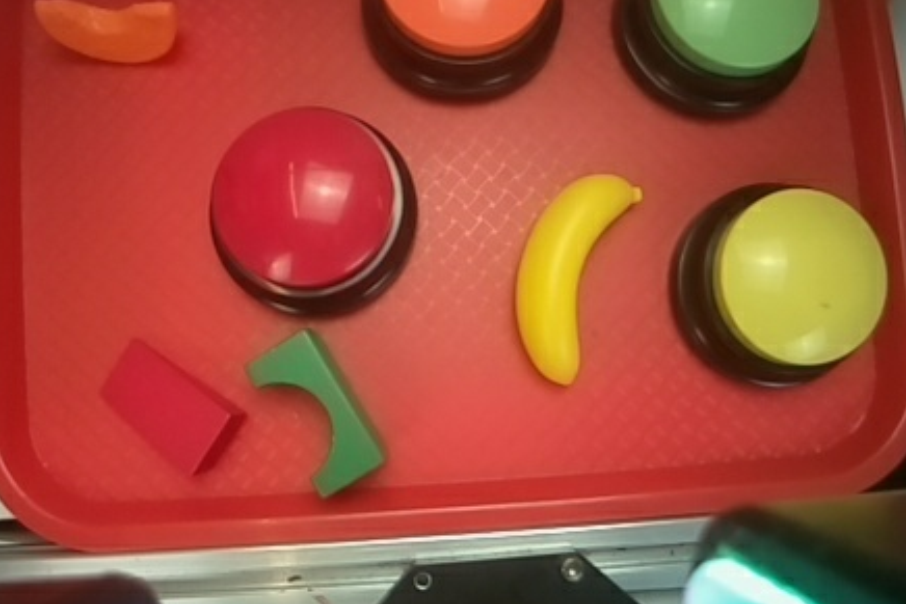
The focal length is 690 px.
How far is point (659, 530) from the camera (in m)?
0.290
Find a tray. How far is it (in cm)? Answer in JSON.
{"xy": [435, 476], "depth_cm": 29.4}
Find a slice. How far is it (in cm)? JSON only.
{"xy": [109, 25], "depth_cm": 28.5}
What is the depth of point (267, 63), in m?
0.302
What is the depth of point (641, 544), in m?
0.290
